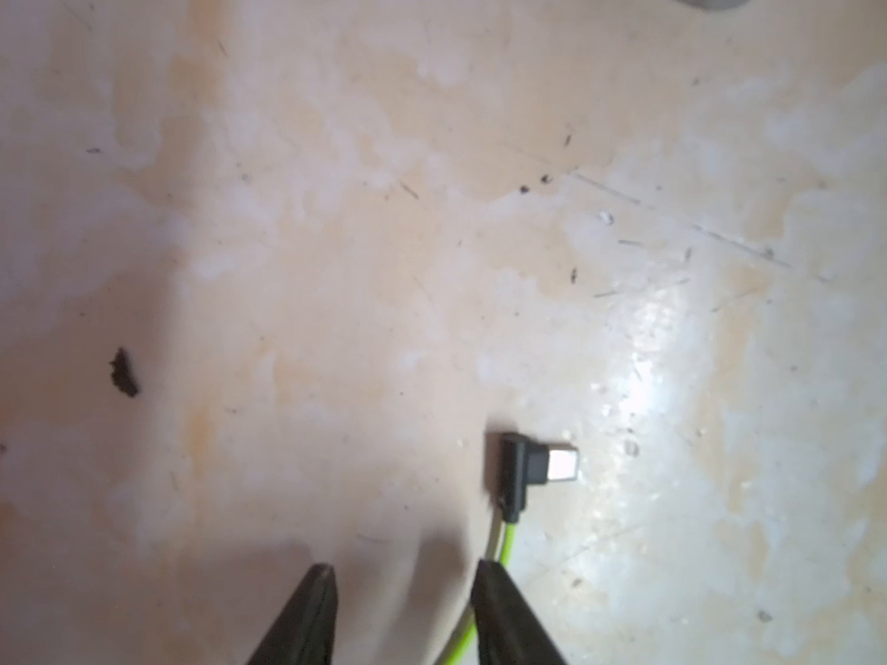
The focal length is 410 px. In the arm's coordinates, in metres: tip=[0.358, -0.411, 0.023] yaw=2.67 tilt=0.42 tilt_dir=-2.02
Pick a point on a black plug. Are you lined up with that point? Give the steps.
Black plug: at (535, 463)
Spot straight below the gripper: (404, 560)
Offset right in the image ≈ 0.032 m
Offset up in the image ≈ 0.025 m
Image right, in the arm's axes = (cos(yaw), sin(yaw)) = (cos(2.67), sin(2.67)) = (-0.891, 0.454)
Image up, in the arm's axes = (-sin(yaw), cos(yaw)) = (-0.454, -0.891)
Move = offset right × image right + offset up × image up = 0.032 × (-0.891, 0.454) + 0.025 × (-0.454, -0.891) = (-0.040, -0.008) m
Target = tip + move = (0.358, -0.411) + (-0.040, -0.008) = (0.318, -0.419) m
Length of the move = √((-0.040)² + (-0.008)²) = 0.041 m
Lined up (within 0.02 m)? 0.041 ≥ 0.02, so no
